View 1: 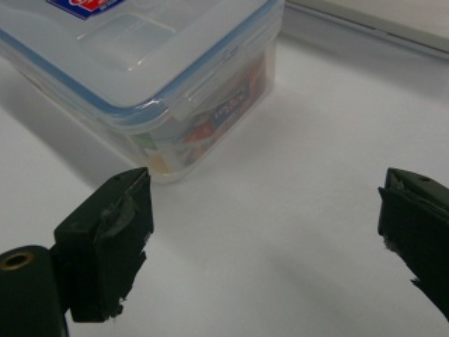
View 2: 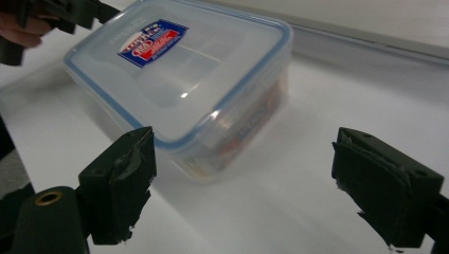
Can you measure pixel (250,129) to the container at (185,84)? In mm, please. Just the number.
61

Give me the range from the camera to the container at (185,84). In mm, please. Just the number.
146

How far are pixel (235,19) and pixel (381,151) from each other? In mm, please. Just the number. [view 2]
135

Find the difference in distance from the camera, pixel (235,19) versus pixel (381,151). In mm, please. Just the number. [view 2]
94

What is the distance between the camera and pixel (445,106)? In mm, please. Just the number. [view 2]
161

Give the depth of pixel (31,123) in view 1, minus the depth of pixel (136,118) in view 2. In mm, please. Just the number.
89

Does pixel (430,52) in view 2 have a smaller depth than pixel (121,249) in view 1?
No

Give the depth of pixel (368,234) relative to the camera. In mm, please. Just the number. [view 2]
134

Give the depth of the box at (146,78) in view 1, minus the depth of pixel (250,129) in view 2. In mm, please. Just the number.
-38

